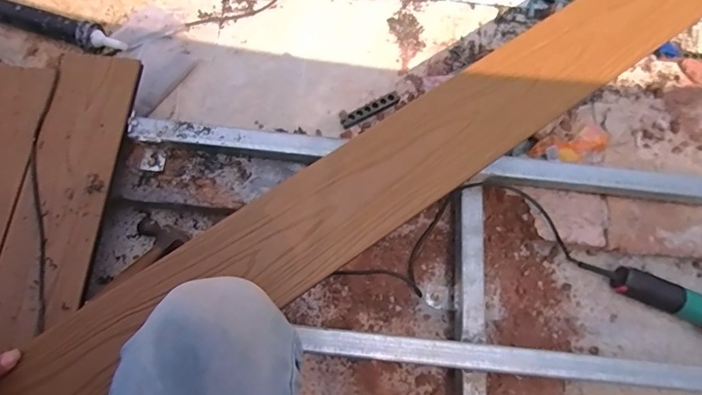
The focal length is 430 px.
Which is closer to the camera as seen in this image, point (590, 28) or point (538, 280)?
point (590, 28)

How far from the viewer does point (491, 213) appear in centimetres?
85.7

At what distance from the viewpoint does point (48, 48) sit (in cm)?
84.7

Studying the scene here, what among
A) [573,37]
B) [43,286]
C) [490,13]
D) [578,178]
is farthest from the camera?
[490,13]

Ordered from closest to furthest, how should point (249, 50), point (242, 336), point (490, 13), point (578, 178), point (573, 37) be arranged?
point (242, 336), point (573, 37), point (578, 178), point (249, 50), point (490, 13)

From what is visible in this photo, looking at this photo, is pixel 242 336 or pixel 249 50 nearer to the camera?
pixel 242 336

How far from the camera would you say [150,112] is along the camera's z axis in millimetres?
841

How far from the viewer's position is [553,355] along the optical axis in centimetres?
72.1

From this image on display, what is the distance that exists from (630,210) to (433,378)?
0.490m

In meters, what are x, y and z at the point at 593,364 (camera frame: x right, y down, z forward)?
(0.378, 0.261, 0.721)

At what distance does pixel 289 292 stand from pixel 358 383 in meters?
0.312

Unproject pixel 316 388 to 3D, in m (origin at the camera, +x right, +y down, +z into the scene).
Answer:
(-0.063, 0.334, 0.762)

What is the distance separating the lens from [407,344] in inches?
27.02

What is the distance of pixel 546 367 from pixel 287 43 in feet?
2.609

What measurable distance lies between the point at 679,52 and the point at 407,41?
623mm

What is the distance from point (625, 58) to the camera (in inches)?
27.37

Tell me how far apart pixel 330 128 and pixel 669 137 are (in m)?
0.728

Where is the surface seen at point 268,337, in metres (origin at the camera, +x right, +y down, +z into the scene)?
(-0.068, 0.115, 0.351)

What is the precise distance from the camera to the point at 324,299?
80.2 cm

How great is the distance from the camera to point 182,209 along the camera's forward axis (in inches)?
30.90

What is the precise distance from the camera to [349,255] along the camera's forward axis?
56.7cm

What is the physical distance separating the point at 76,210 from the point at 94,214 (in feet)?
0.102

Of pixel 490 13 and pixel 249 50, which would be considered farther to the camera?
pixel 490 13
